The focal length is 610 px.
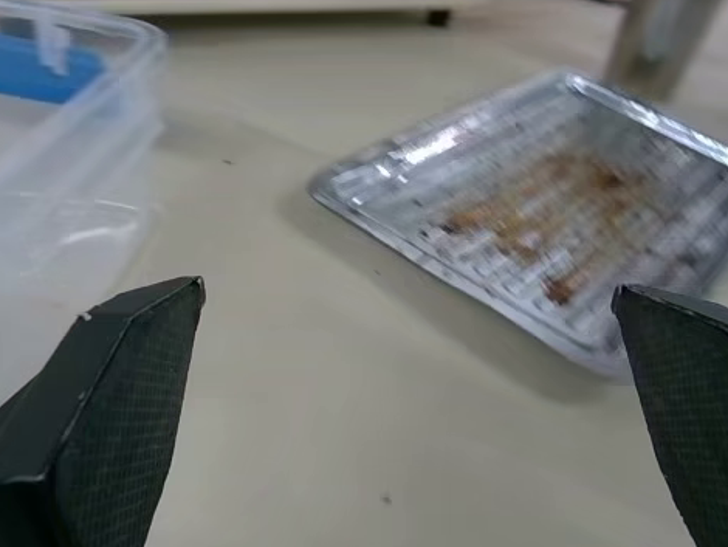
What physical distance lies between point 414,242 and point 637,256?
0.306ft

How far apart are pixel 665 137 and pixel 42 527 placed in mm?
361

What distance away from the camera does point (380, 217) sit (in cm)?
24.3

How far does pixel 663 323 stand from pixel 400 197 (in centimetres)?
17.2

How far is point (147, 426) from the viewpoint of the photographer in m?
0.078

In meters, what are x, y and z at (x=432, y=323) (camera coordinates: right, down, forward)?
(0.023, 0.017, 0.206)

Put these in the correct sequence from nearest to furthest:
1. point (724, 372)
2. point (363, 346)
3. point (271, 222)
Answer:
1. point (724, 372)
2. point (363, 346)
3. point (271, 222)

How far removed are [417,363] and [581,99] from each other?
0.818 ft

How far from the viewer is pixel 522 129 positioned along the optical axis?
0.322 meters

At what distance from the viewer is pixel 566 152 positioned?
1.009ft

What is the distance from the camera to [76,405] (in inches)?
2.46

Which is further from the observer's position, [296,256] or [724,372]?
[296,256]

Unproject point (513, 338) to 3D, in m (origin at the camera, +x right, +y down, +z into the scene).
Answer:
(0.050, 0.022, 0.205)

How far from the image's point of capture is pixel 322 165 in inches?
10.69

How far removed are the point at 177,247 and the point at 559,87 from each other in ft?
0.893

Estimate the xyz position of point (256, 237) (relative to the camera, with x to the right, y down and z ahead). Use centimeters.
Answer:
(-4.0, -1.3, 22.7)

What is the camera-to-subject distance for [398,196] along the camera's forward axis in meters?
0.255

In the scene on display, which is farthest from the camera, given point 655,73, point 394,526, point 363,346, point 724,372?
point 655,73

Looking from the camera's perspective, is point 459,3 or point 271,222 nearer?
point 271,222

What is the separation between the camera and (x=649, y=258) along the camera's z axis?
0.247 m

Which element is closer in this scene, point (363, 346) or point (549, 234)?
point (363, 346)

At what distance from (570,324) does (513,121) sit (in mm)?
155

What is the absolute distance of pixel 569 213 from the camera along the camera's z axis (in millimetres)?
265
